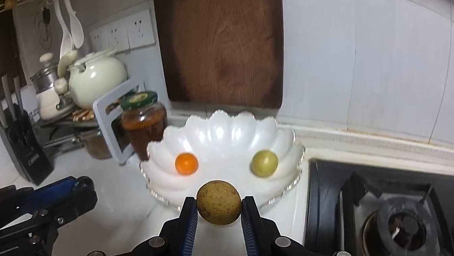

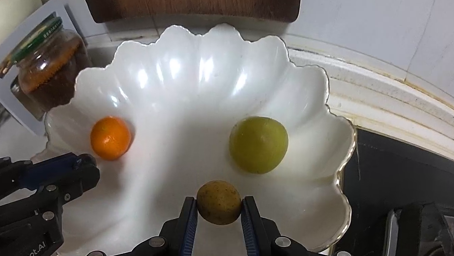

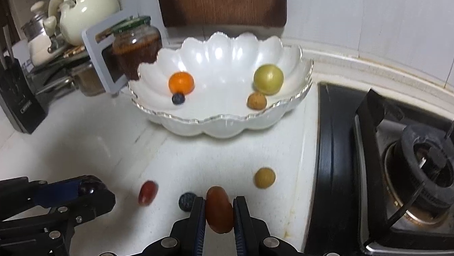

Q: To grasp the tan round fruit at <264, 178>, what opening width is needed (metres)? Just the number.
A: 0.026
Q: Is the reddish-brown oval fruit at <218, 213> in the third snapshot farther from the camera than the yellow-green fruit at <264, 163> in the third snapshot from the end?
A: no
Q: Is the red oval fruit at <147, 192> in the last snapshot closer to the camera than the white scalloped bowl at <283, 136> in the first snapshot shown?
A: yes
